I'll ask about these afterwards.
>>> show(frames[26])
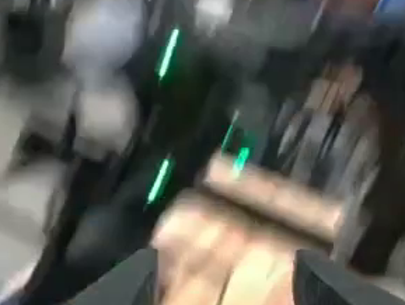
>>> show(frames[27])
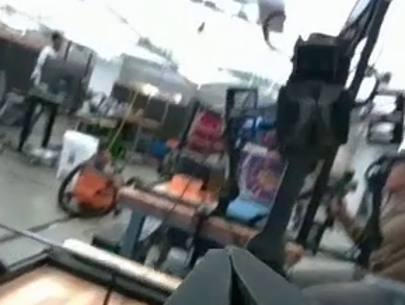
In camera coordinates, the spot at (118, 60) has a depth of 598.5 cm.
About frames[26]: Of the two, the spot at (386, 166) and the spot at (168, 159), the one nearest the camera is the spot at (168, 159).
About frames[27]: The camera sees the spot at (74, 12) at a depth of 595.8 cm.
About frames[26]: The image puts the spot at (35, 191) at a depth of 261.9 cm.
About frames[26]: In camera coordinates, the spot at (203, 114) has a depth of 29.3 cm.
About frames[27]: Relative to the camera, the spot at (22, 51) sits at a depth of 595.8 cm.
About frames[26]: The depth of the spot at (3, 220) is 231.3 cm.
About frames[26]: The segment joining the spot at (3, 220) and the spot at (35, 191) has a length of 33.4 cm.
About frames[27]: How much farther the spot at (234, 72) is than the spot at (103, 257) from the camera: 498.3 cm.
